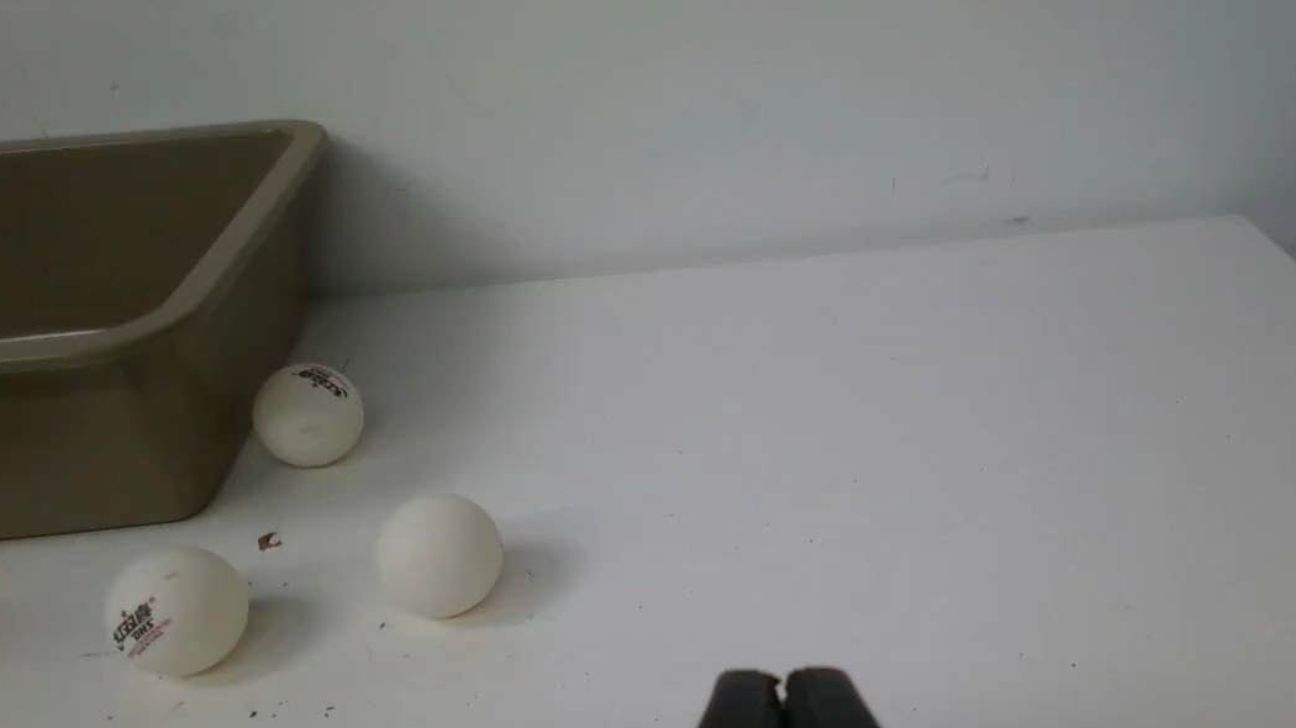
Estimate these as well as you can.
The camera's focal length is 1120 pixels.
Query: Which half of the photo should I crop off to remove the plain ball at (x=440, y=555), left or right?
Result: Left
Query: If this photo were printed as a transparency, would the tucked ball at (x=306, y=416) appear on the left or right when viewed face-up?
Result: Left
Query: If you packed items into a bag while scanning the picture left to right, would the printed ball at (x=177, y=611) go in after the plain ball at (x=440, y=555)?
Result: No
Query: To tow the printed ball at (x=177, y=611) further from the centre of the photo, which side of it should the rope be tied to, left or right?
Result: Left
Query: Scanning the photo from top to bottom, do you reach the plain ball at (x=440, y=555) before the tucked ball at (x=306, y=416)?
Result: No
